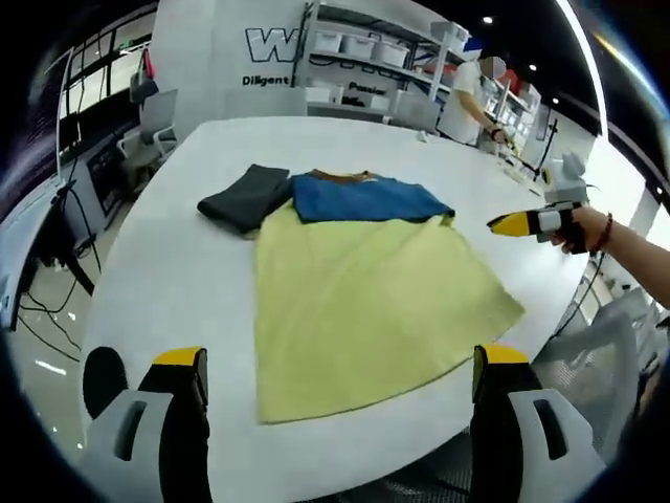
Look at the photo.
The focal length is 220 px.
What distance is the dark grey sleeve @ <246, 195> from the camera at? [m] 0.323 metres
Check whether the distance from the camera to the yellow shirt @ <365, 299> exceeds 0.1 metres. yes
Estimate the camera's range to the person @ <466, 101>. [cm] 102.0 centimetres
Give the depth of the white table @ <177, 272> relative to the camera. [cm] 21.6 centimetres
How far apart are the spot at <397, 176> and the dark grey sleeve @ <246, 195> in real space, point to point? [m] 0.361 metres
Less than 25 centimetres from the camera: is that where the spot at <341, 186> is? no
